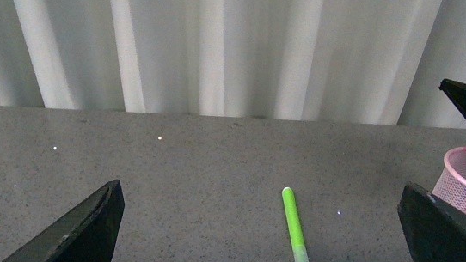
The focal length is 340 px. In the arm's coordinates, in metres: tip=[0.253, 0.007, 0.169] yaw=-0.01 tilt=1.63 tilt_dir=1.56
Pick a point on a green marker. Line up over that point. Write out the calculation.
Green marker: at (296, 229)
Spot straight below the gripper: below the image
Offset right in the image ≈ 0.083 m
Offset up in the image ≈ 0.230 m
Image right, in the arm's axes = (cos(yaw), sin(yaw)) = (cos(-0.01), sin(-0.01)) = (1.000, -0.010)
Image up, in the arm's axes = (-sin(yaw), cos(yaw)) = (0.010, 1.000)
Move = offset right × image right + offset up × image up = 0.083 × (1.000, -0.010) + 0.230 × (0.010, 1.000) = (0.085, 0.229) m
Target = tip + move = (0.253, 0.007) + (0.085, 0.229) = (0.338, 0.236) m
Length of the move = √(0.085² + 0.229²) = 0.244 m
Lined up before moving (within 0.02 m)? 0.244 ≥ 0.02, so no
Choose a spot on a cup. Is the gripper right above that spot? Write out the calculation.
Cup: at (460, 185)
Spot straight below the gripper: below the image
Offset right in the image ≈ 0.253 m
Offset up in the image ≈ 0.219 m
Image right, in the arm's axes = (cos(yaw), sin(yaw)) = (cos(-0.01), sin(-0.01)) = (1.000, -0.010)
Image up, in the arm's axes = (-sin(yaw), cos(yaw)) = (0.010, 1.000)
Move = offset right × image right + offset up × image up = 0.253 × (1.000, -0.010) + 0.219 × (0.010, 1.000) = (0.255, 0.216) m
Target = tip + move = (0.253, 0.007) + (0.255, 0.216) = (0.508, 0.223) m
Length of the move = √(0.255² + 0.216²) = 0.334 m
Lined up (within 0.02 m)? 0.334 ≥ 0.02, so no
